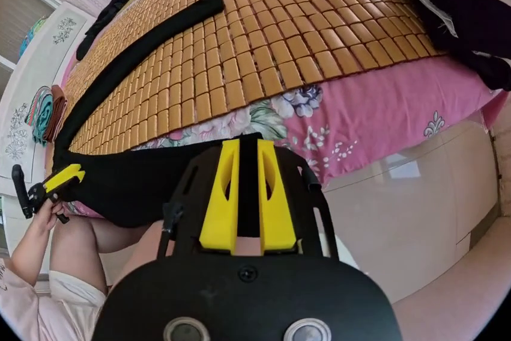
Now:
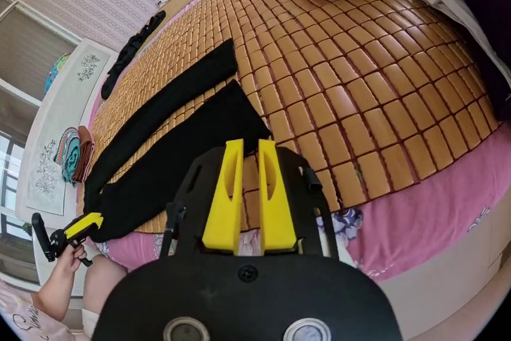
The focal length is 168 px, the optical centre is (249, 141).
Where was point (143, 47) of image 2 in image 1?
[125, 7]
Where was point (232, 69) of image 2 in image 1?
[219, 7]
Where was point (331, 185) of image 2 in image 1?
[296, 70]
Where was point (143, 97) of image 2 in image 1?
[126, 43]
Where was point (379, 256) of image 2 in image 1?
[342, 124]
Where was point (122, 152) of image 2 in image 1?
[101, 91]
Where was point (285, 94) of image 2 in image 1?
[262, 20]
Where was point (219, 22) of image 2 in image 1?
out of view
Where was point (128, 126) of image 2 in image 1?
[110, 67]
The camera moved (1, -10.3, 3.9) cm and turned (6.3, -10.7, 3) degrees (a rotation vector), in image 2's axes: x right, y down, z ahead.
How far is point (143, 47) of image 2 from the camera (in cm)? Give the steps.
Match in image 1: (125, 7)
Lens distortion: too large to triangulate
Depth by eye ~ 78.5 cm
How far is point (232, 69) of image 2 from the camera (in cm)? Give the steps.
Match in image 1: (219, 7)
Lens distortion: too large to triangulate
Depth by eye ~ 24.5 cm
